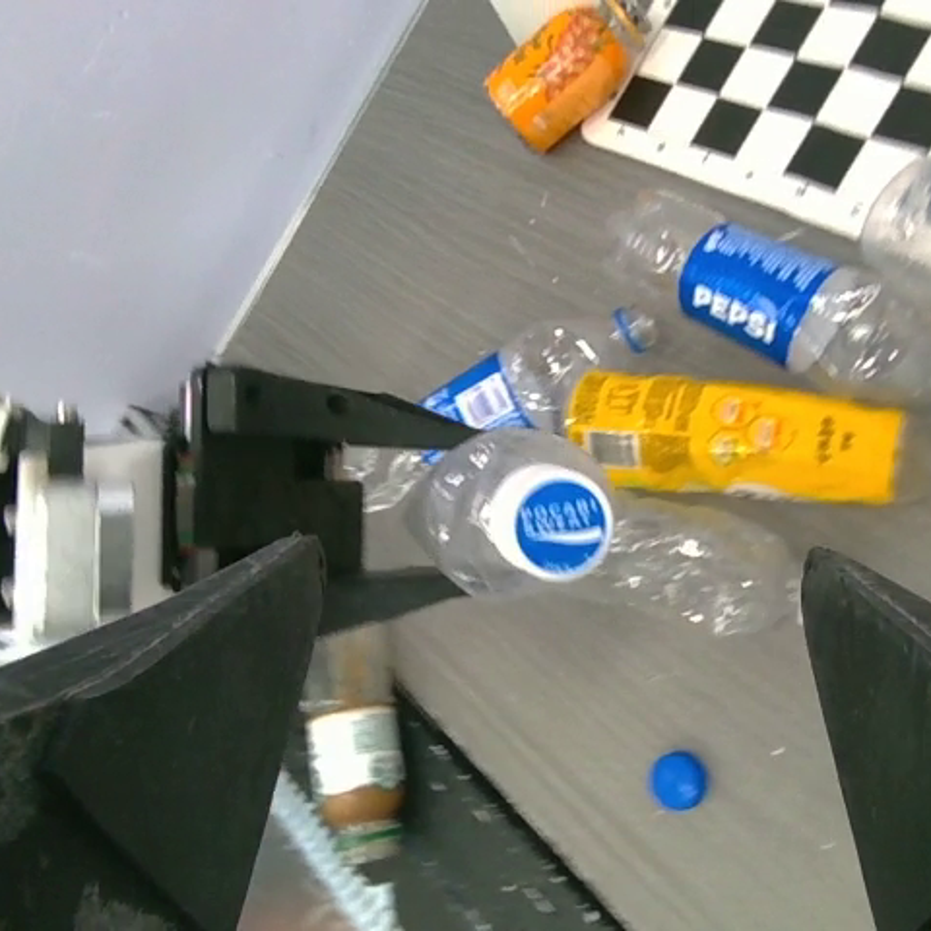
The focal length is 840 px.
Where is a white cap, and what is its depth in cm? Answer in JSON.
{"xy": [547, 514], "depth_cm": 21.6}
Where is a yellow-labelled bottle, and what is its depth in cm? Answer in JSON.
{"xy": [685, 435], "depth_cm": 42.7}
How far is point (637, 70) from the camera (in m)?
0.585
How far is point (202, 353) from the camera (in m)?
0.808
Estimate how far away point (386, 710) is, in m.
0.543
